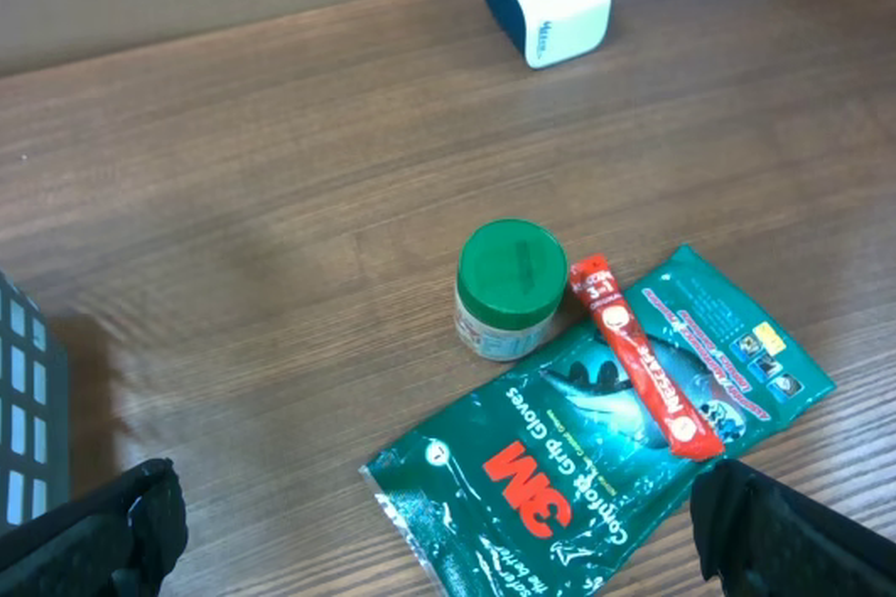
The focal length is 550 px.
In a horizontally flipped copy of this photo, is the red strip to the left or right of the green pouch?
left
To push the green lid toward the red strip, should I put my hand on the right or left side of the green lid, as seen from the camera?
left
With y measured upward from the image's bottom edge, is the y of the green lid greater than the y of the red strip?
yes
